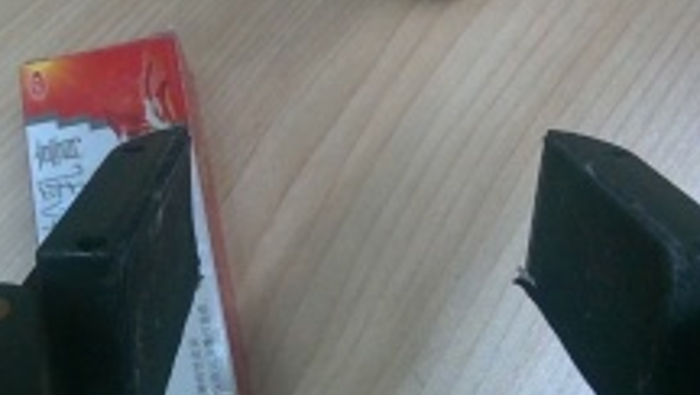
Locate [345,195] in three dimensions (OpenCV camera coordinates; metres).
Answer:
(-0.002, -0.001, 0.190)

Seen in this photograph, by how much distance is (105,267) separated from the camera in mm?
73

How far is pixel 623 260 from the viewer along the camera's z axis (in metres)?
0.085

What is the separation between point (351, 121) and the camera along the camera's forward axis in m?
0.195

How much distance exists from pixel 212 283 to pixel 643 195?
0.101 m

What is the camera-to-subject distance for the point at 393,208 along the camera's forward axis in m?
0.190

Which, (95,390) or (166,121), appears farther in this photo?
(166,121)

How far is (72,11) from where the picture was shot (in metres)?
0.201

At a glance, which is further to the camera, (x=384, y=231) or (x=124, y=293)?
(x=384, y=231)

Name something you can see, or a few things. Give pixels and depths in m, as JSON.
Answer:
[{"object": "small red-and-white carton", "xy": [102, 105], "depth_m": 0.169}]

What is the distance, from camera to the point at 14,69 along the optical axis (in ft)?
0.643

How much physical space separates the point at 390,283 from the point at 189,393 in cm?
5.9

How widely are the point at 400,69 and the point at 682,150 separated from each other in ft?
0.260

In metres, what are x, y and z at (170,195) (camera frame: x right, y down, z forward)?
(-0.024, 0.000, 0.092)

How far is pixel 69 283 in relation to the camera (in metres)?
0.073

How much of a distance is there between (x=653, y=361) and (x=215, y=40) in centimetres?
15.4

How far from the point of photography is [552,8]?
206 mm

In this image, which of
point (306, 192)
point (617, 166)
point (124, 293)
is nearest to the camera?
point (124, 293)
